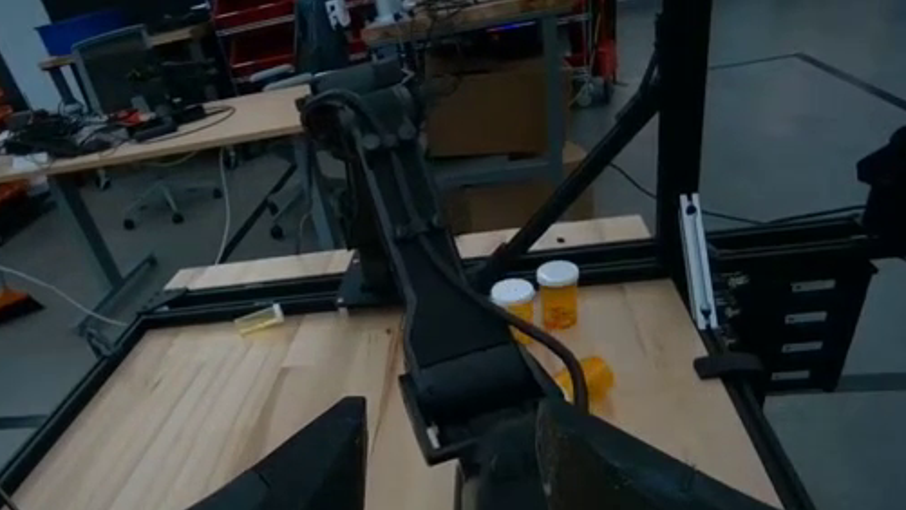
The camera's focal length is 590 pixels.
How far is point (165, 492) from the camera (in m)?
0.57
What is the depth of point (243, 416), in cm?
65.4
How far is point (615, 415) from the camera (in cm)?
55.3
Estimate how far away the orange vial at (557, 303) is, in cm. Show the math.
True size ≈ 7.7 cm
Edge pixels: (557, 261), (557, 328)
Size in the image = 328 − 261 = 67 px
Depth = focal length × true size / size in the image = 590 × 7.7 / 67 = 67.8 cm
